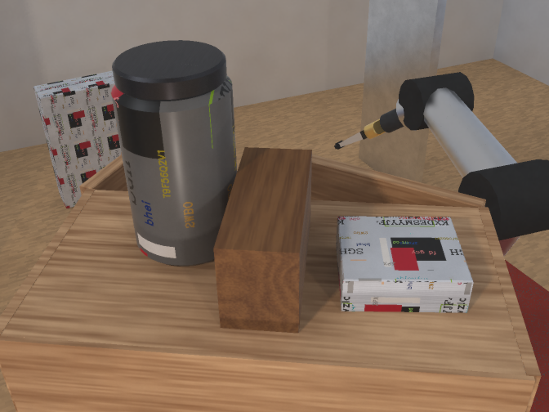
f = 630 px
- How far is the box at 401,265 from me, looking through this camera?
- 0.416 m
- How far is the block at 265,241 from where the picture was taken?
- 0.378 m
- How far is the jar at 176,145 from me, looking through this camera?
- 0.400 m
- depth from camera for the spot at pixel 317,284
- 0.444 m
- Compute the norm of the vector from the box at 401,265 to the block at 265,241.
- 0.099 m
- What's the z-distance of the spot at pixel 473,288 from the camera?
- 0.437 m
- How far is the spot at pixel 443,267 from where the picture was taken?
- 0.413 m
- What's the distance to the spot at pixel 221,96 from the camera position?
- 0.404 m
